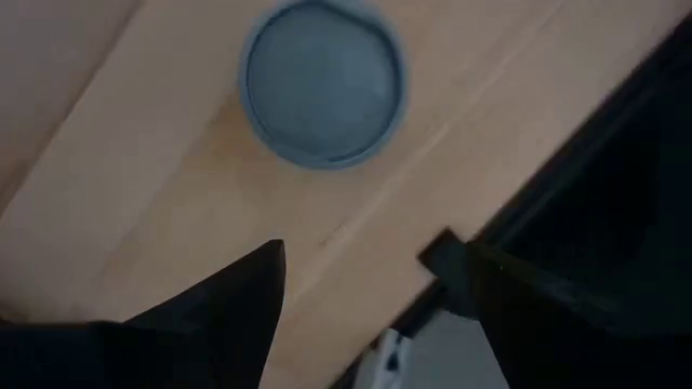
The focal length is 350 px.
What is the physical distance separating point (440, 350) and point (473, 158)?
13.8 centimetres

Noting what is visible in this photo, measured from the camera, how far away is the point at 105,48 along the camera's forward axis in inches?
5.79

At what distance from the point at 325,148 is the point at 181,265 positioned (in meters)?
0.11

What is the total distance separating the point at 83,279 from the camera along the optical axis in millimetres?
181

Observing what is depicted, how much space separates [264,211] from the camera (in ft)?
0.61

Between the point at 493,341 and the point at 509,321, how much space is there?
0.036 ft

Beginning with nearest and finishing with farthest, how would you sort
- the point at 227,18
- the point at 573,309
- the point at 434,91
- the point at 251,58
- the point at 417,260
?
the point at 573,309
the point at 251,58
the point at 227,18
the point at 434,91
the point at 417,260

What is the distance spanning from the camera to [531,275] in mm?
80

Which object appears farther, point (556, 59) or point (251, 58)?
point (556, 59)

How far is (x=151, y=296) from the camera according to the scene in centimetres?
19.2

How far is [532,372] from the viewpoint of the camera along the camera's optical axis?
74 millimetres

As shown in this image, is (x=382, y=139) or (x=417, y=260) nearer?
(x=382, y=139)

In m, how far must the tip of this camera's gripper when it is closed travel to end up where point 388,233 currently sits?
0.10

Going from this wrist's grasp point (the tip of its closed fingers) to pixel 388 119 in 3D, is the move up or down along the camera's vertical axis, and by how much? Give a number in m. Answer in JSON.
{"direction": "up", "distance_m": 0.052}

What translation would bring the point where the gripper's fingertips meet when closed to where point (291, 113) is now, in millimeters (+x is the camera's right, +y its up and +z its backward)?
(-33, 53, -30)

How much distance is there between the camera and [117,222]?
17.4cm

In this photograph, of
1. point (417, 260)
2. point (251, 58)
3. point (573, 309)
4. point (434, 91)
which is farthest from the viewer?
point (417, 260)

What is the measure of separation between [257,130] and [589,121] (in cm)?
18.7

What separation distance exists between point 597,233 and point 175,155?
0.24m

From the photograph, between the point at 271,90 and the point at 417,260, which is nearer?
the point at 271,90

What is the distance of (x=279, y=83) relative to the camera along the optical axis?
0.443 feet

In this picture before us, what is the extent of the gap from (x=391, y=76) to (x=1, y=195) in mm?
184

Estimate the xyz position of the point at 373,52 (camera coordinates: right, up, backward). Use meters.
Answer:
(0.010, 0.057, -0.137)

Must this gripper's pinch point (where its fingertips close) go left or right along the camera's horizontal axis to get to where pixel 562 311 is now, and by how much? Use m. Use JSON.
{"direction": "right", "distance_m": 0.030}

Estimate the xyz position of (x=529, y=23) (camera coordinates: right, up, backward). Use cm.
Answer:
(9.2, 8.9, -17.6)

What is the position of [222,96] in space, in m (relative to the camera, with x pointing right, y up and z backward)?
(-0.059, 0.047, -0.162)

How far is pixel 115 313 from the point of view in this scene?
191 mm
